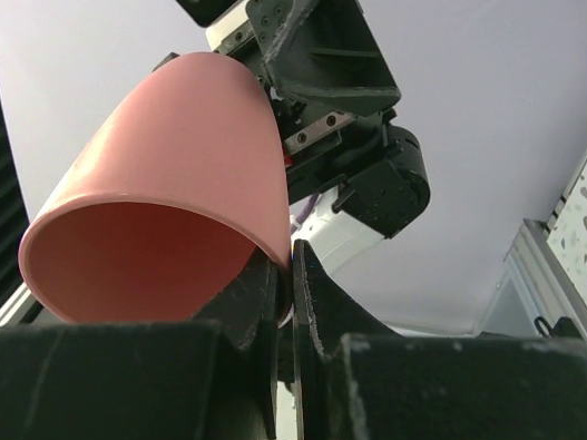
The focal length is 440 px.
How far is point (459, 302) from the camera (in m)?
0.864
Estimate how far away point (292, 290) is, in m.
0.096
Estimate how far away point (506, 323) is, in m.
0.768
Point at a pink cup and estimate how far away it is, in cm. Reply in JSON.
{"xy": [166, 203], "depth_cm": 10.7}
